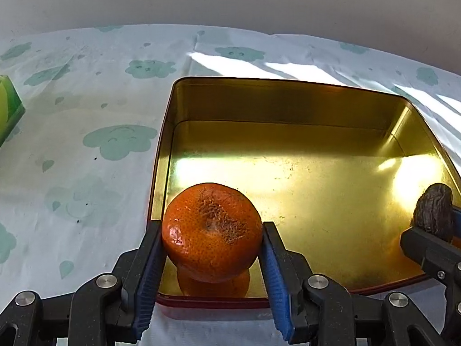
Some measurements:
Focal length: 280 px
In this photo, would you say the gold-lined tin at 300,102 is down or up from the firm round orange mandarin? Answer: up
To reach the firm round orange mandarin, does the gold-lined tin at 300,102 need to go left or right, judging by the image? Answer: left
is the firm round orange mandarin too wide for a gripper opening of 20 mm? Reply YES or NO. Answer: YES
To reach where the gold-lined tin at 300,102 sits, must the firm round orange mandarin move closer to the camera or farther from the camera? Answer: farther
